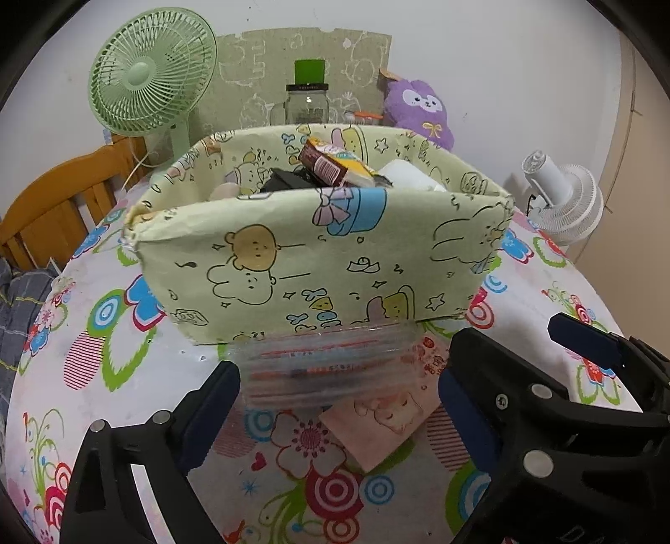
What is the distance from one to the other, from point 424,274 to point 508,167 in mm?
785

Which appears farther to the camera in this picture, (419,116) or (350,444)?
(419,116)

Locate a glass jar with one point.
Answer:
[307,102]

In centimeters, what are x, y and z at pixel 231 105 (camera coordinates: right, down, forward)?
(-22.4, -39.6, 40.4)

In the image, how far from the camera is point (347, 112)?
1.508 ft

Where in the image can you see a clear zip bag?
(322, 368)

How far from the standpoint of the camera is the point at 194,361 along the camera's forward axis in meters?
0.143

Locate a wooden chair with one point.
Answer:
(55, 205)

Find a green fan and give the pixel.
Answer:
(151, 79)

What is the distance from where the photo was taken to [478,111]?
47.7 centimetres

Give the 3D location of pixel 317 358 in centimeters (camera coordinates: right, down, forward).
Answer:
(-1.2, 3.8, 14.4)

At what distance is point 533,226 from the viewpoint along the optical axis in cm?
30.3

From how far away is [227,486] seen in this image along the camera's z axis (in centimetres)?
9.4

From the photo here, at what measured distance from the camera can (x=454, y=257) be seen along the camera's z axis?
0.413 ft

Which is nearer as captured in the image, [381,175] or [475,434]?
[475,434]

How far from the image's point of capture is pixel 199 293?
0.107 meters

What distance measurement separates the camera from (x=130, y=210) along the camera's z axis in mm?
82

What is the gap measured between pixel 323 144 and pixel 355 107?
1.363ft

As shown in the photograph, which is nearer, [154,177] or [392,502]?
[392,502]

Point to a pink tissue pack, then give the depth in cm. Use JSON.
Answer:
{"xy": [389, 418], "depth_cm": 11.7}

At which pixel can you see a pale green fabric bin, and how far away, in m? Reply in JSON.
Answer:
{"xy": [318, 260], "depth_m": 0.110}

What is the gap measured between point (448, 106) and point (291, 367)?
0.671 metres

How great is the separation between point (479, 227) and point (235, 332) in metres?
0.141
